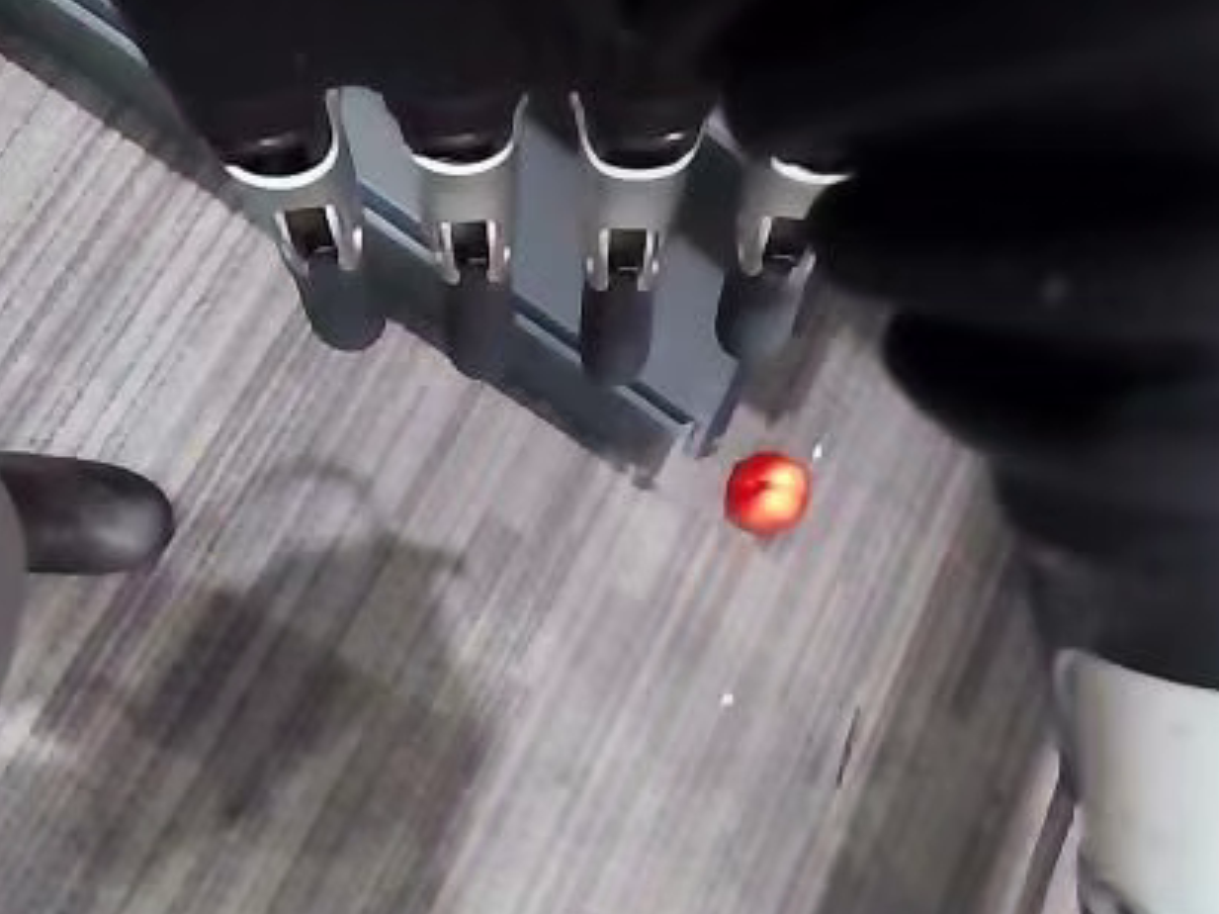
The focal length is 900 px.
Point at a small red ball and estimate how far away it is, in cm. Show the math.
Pixel: (766, 500)
Edges: (727, 483), (808, 504)
Apparent size = sqrt((808 - 727)^2 + (504 - 483)^2) = 84 px
Physical size: about 6.2 cm
Depth = focal length * physical size / apparent size = 900 * 6.2 / 84 = 66.4 cm
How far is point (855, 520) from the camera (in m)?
0.75
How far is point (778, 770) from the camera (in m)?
0.71
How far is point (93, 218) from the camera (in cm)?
55.9
